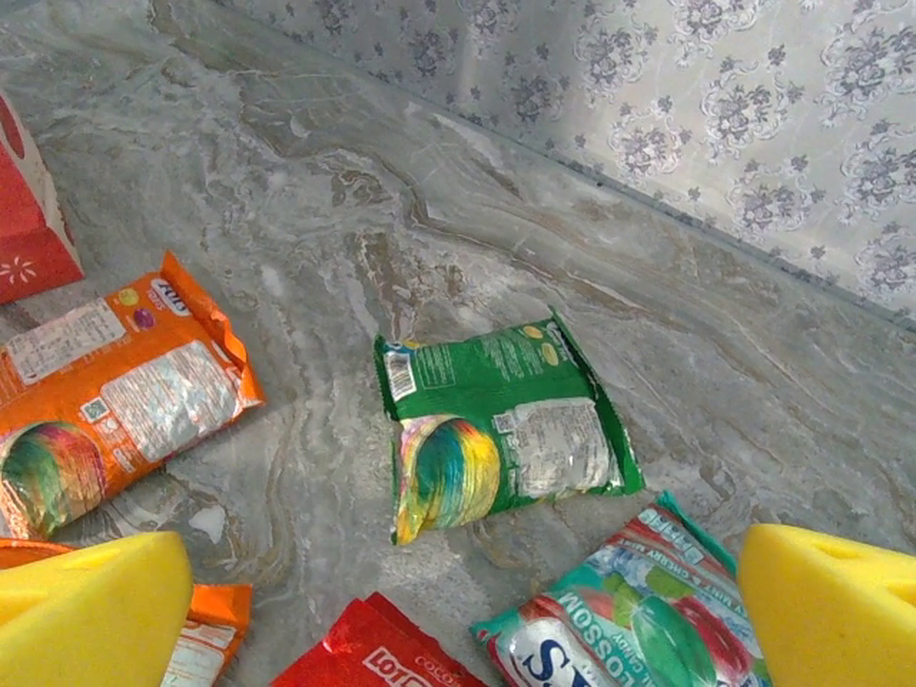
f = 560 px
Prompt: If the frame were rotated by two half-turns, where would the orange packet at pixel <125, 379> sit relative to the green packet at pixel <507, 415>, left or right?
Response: Left.

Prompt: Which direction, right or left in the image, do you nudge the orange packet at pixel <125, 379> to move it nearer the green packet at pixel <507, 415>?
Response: Right.

